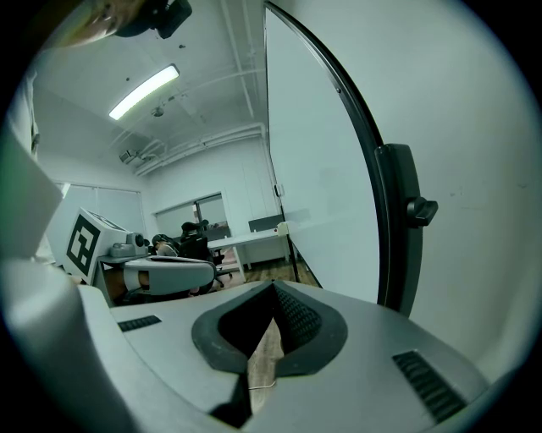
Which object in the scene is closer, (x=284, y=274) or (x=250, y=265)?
(x=284, y=274)

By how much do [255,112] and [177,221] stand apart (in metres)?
3.31

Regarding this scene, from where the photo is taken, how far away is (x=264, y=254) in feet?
8.88

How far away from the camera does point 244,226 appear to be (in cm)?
269.8

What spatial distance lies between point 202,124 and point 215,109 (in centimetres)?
50.6

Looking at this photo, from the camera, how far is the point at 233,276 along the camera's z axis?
2369 mm

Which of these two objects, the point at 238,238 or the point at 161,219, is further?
the point at 161,219

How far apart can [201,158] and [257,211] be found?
6.104 ft

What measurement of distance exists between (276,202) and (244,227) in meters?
0.87

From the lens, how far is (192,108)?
192.3cm

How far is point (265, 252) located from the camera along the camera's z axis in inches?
106.34

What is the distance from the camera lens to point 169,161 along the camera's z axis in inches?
95.85

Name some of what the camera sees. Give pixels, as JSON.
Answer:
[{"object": "locking knob", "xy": [422, 210]}]

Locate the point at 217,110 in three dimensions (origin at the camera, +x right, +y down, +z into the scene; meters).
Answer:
(-1.237, -2.383, 2.239)

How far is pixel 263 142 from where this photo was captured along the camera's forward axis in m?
2.58

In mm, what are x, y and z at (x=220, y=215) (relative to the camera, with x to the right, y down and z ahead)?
(-1191, -36, 2810)

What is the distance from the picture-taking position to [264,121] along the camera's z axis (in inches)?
105.24
